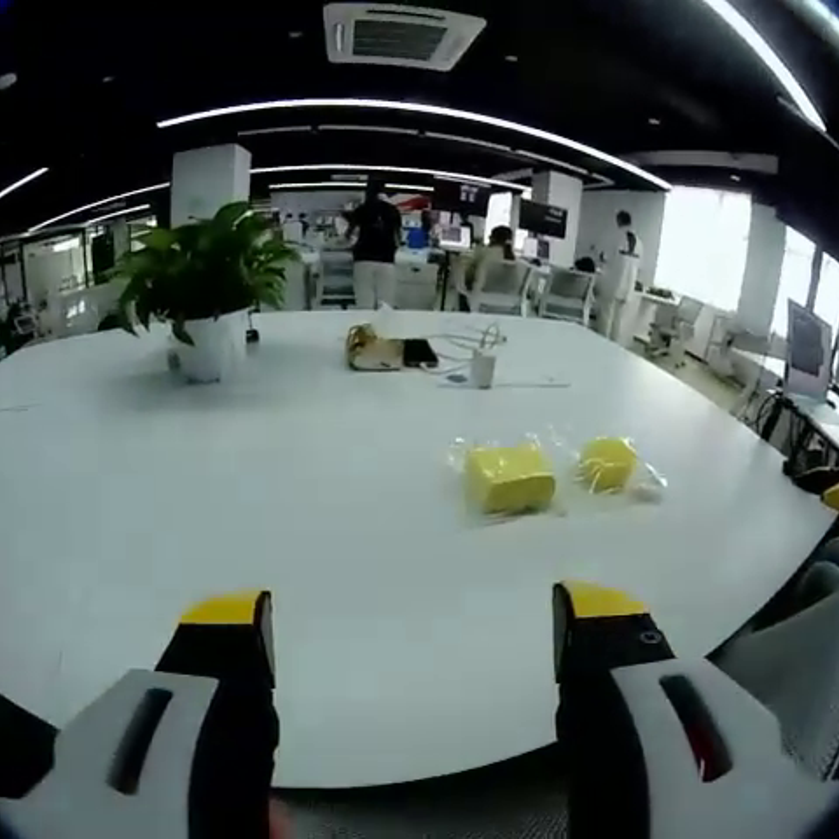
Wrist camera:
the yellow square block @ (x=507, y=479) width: 98mm
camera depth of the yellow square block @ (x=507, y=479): 373mm
